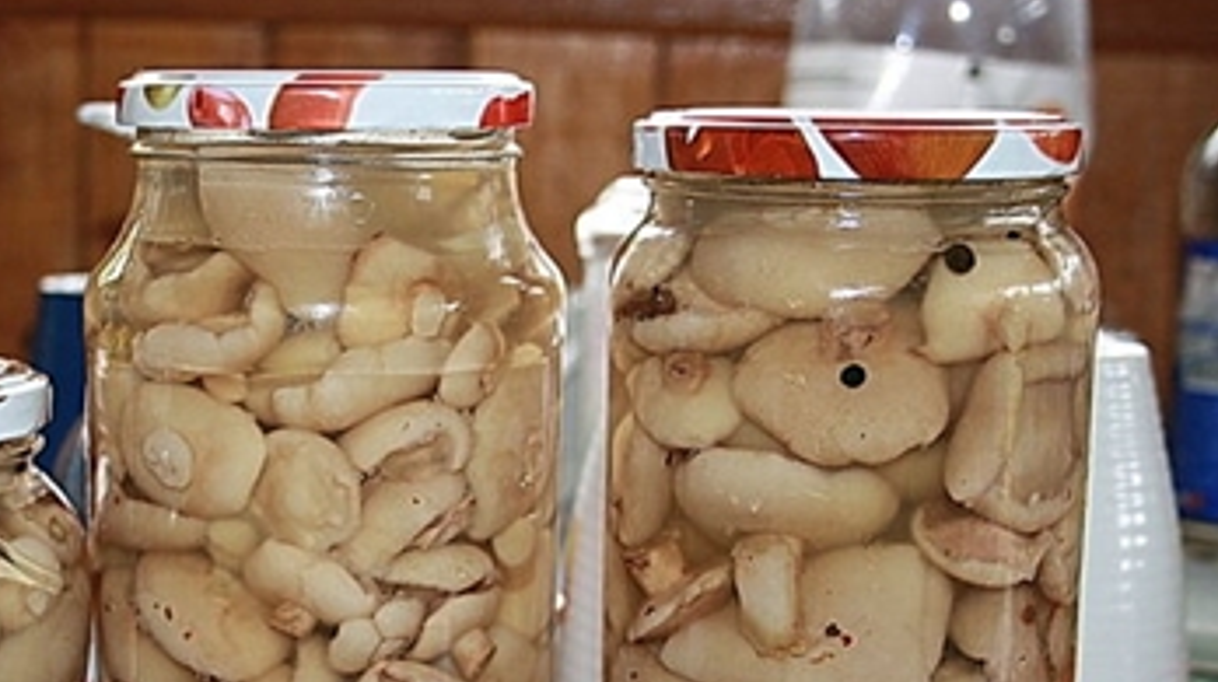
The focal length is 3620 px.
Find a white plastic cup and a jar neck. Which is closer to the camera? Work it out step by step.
White plastic cup: pixel (1128, 592), depth ≈ 82.0 cm
Jar neck: pixel (866, 194), depth ≈ 67.9 cm
Depths: 67.9 < 82.0
Closer: jar neck
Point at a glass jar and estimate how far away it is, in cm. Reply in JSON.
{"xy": [848, 536], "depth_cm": 67.8}
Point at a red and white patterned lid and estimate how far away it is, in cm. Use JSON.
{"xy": [859, 145], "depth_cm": 66.6}
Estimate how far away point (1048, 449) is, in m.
0.690
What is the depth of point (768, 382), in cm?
67.8
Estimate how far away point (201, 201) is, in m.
0.712
